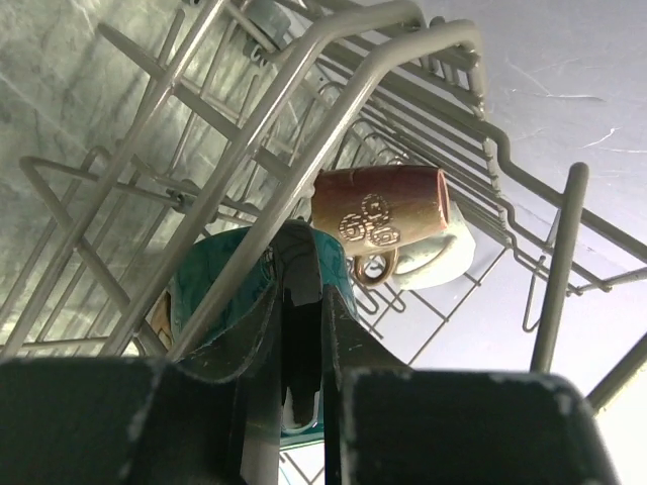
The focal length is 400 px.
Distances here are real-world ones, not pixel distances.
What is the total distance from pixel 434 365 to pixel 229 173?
50.6 centimetres

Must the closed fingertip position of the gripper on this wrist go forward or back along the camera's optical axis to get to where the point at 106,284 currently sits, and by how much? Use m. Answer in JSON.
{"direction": "back", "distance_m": 0.029}

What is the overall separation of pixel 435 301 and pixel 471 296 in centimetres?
4.8

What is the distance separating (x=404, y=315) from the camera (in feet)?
1.855

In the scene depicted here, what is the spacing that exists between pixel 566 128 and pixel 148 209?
0.256 meters

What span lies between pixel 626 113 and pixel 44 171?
270mm

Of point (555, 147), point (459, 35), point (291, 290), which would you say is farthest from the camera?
point (555, 147)

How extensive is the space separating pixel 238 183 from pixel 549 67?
222mm

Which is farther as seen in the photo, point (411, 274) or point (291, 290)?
point (411, 274)

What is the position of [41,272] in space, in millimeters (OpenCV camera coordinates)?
(-167, 16, 234)

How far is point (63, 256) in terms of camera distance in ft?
0.429

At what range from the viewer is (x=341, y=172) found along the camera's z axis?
0.957 feet

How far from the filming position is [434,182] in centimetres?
25.8

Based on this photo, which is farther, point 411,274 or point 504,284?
point 504,284

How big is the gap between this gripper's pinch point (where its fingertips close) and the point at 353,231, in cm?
13.1

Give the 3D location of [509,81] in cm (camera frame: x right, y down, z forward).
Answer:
(9.5, -8.4, 20.0)

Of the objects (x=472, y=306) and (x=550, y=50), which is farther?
(x=472, y=306)

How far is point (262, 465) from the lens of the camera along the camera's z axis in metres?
0.085

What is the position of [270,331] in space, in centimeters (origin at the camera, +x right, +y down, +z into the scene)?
(-1.3, 2.1, 9.7)

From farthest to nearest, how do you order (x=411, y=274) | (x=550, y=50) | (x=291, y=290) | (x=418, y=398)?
(x=411, y=274) > (x=550, y=50) > (x=291, y=290) > (x=418, y=398)

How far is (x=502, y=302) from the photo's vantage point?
0.510 meters

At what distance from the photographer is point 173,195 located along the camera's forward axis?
0.814 ft

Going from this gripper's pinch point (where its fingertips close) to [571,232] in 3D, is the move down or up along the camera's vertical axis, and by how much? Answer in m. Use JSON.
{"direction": "up", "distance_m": 0.021}

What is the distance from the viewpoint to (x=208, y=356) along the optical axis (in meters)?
0.079

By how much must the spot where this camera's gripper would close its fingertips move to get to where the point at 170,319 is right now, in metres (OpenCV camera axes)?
(-0.055, 0.012, 0.009)

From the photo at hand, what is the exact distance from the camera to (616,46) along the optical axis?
133 mm

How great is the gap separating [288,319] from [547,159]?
23.0 cm
